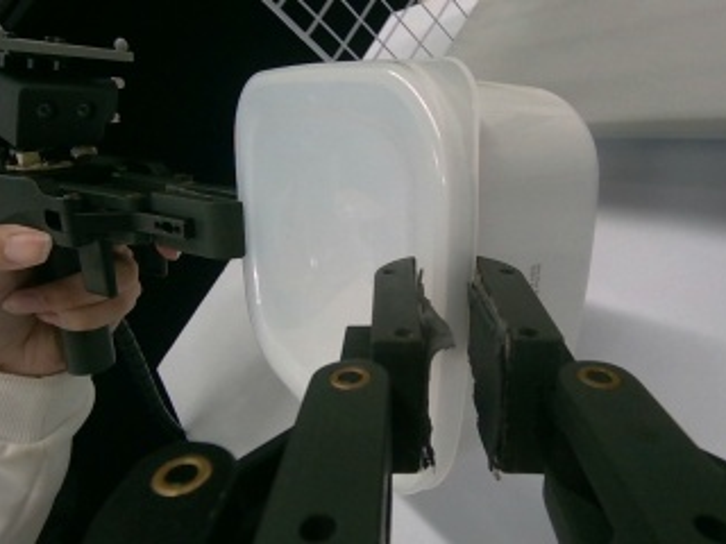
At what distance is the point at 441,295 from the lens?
98 mm

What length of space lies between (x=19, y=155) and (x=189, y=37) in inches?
38.51

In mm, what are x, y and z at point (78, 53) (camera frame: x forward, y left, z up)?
(222, 122, 95)

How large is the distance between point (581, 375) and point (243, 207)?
6.58 inches

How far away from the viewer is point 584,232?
0.473 feet

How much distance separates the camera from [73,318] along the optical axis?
25.4cm

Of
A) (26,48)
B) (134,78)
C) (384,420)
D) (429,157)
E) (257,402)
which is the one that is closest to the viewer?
(384,420)

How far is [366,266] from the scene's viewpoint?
140 millimetres

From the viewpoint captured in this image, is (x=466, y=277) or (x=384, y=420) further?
(x=466, y=277)

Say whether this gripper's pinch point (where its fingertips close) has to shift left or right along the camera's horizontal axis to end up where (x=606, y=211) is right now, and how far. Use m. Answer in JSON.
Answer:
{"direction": "right", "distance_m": 0.100}

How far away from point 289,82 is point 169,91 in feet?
3.428

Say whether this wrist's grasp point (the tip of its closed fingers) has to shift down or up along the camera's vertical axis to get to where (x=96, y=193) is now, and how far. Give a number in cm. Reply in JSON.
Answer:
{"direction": "up", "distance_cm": 3.8}

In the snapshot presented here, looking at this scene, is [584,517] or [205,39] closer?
[584,517]

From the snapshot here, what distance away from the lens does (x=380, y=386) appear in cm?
6.7

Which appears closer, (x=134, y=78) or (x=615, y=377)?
(x=615, y=377)

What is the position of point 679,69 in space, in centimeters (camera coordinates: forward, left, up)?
(22.1, -15.0, 9.6)

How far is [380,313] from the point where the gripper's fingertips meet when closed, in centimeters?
3.1

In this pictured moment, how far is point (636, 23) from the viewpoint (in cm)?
25.6

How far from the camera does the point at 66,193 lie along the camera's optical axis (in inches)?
8.21

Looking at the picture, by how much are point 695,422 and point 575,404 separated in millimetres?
136

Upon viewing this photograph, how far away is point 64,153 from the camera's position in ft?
0.782

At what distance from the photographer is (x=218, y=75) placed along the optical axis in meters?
1.109

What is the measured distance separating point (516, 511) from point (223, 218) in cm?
16.6

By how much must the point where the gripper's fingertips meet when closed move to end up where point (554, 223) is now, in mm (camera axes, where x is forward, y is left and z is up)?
(24, -36, 20)

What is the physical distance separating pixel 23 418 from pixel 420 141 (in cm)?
30.1

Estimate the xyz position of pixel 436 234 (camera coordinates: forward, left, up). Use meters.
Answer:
(0.096, -0.015, 0.007)

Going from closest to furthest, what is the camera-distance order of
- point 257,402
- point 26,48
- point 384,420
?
point 384,420, point 26,48, point 257,402
